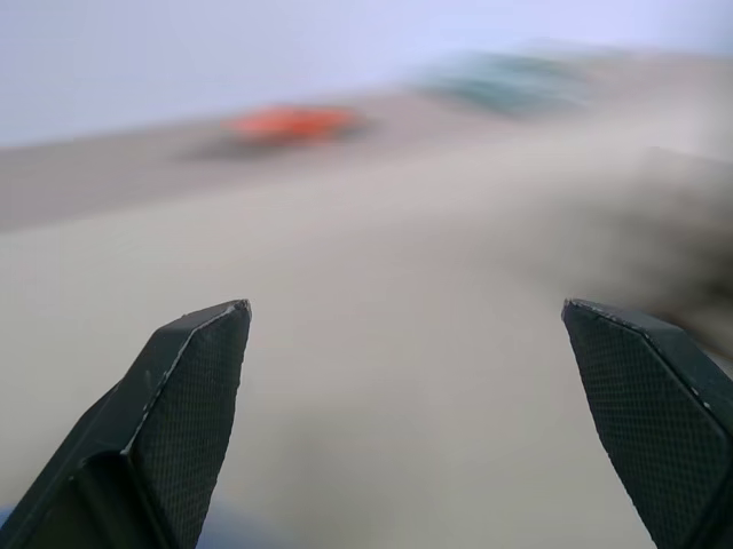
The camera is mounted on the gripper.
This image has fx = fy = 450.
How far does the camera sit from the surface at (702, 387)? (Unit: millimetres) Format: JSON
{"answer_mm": 63}
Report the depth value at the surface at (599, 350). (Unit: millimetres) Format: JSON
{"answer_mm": 87}
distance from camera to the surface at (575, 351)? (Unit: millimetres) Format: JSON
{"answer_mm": 100}
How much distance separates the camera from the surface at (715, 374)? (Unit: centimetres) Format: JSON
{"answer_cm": 6}
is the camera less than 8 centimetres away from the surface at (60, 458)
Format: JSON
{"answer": true}
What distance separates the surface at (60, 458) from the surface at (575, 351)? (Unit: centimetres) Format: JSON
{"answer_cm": 10}
